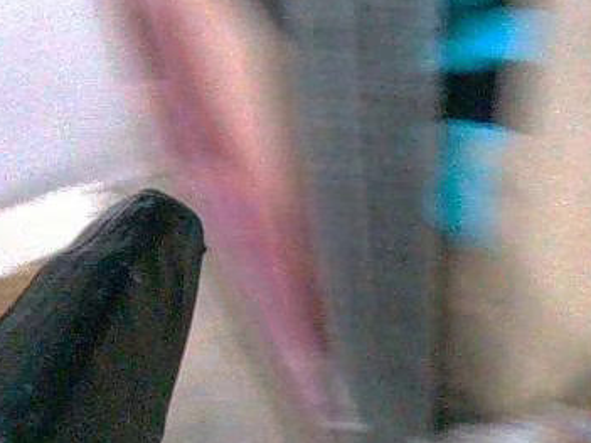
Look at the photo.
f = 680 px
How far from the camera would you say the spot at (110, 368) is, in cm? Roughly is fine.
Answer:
7 cm.
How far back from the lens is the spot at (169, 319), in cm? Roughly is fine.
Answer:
9 cm.
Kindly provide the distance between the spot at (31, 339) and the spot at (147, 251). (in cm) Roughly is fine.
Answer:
2 cm.
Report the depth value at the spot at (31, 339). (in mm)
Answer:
67 mm.
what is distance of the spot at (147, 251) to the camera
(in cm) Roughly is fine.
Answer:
8 cm.
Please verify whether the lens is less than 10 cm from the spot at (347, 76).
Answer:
No.
